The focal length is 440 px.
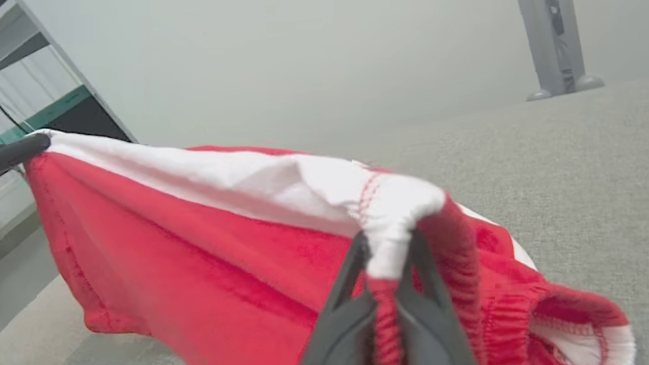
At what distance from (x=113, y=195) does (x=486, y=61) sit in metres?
0.592

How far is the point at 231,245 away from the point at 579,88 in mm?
641

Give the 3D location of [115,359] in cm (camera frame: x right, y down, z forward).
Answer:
(-16.8, 14.4, 37.1)

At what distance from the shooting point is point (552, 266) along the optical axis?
8.61 inches

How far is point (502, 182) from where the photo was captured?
0.976 feet

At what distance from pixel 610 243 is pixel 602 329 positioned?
0.214 feet

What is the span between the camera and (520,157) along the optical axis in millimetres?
315

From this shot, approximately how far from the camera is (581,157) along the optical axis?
0.917 feet

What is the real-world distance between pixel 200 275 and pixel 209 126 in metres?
0.888

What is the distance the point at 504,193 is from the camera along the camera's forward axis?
0.943 ft

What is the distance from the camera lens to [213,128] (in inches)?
40.49

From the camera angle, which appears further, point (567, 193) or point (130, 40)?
point (130, 40)

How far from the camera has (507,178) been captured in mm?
301

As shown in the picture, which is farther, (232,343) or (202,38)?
(202,38)

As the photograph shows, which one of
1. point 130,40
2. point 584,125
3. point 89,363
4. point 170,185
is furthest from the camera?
point 130,40

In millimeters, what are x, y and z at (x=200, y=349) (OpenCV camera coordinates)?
(-47, 64, 173)

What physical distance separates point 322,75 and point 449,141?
1.508 feet

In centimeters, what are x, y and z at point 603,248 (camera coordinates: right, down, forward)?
(14.5, 3.4, 21.2)

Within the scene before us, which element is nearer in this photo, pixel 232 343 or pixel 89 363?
pixel 232 343

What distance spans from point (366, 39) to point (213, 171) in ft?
2.067

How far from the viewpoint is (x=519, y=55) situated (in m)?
0.635

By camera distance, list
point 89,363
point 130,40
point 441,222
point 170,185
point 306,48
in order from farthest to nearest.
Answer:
point 130,40 → point 306,48 → point 89,363 → point 170,185 → point 441,222

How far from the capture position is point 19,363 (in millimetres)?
471
